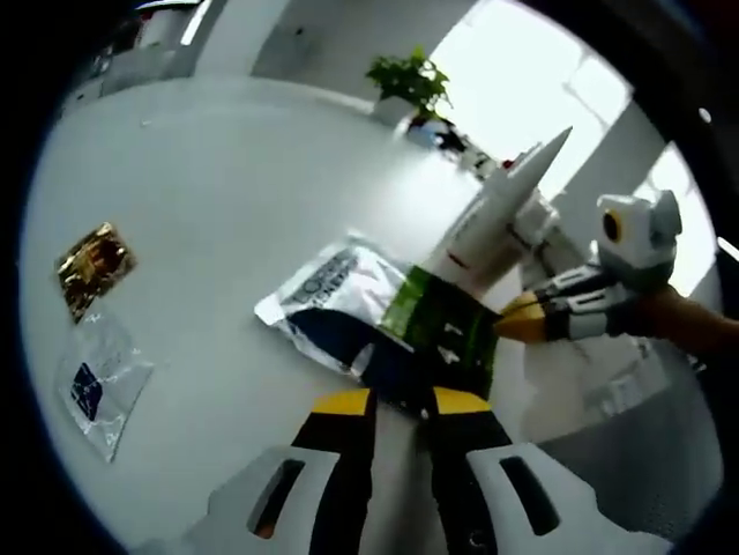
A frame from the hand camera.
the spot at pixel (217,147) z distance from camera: 0.20 m
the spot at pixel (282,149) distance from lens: 0.26 m
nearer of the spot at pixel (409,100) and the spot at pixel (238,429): the spot at pixel (238,429)
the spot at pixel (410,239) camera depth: 0.26 m
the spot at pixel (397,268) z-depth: 0.20 m
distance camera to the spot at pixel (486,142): 1.80 m
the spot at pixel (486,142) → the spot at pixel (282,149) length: 2.13 m
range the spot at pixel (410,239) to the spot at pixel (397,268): 0.07 m
